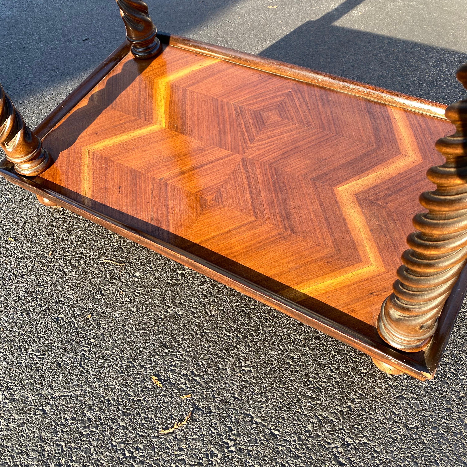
1. Taking depth into account, what's the distance between the dried leaf debris at (176, 425) and the small twig on ground at (112, 262), in inches? Tell me briefly.
Close to 11.2 inches.
2. Give me the direct distance from the surface at (292, 301) to the surface at (353, 28). [inches] Tell me briefly.
Best guess: 31.1 inches.
3. Need to know the nearer one: the small twig on ground at (112, 262) or the dried leaf debris at (176, 425). Answer in a sentence.
The nearer one is the dried leaf debris.
4. Which sits closer to the camera, the surface at (292, 301) or the surface at (169, 100), in this frame? Answer in a sentence.
That would be the surface at (292, 301).
5. Say whether the surface at (144, 202) is located less than 90 inches from the camera that shot this. Write 1 for yes and 0 for no.
1
6. How far is it from the surface at (169, 100) over to the surface at (144, 202), in inches? Answer in a sentence.
It's about 8.6 inches.
7. I need to know if the surface at (353, 28) is closer than 38 inches to the camera. Write 1 for yes and 0 for no.
0
